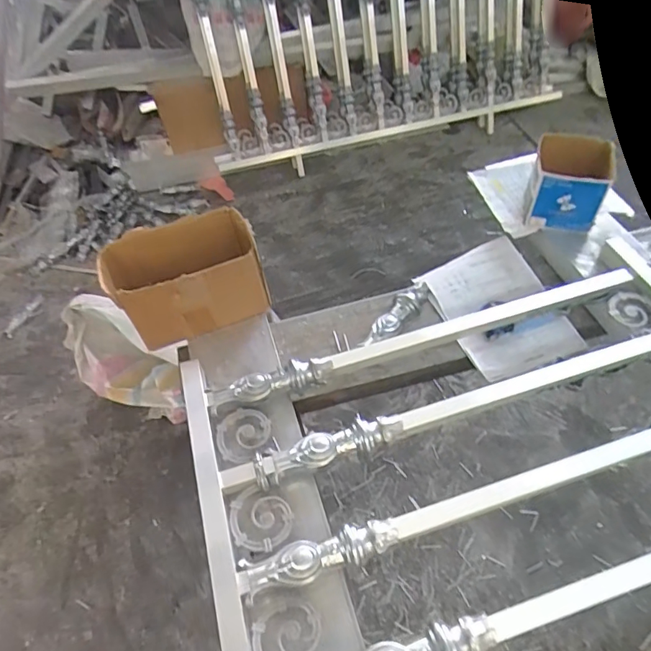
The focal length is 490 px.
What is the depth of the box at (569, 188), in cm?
95.3
